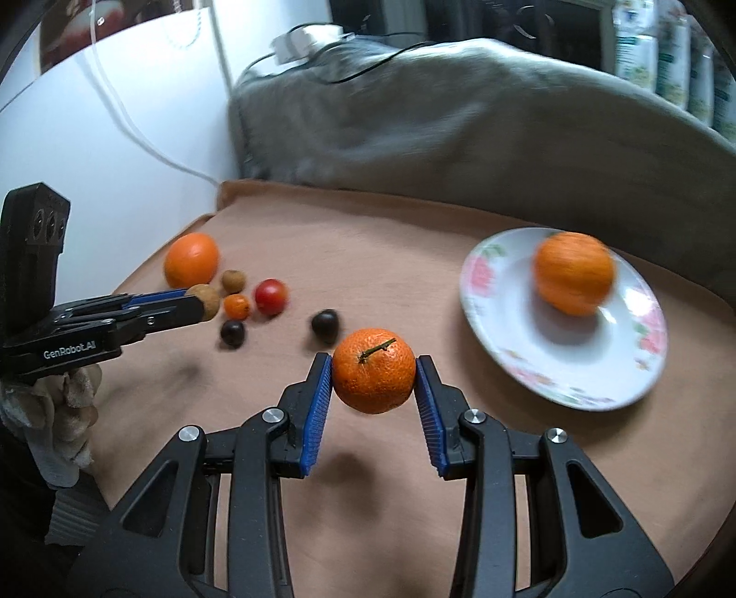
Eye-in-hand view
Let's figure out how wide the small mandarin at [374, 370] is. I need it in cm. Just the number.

3.3

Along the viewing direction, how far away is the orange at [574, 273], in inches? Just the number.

6.1

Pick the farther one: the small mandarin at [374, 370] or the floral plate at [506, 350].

floral plate

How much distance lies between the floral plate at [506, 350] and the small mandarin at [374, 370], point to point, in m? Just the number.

0.100

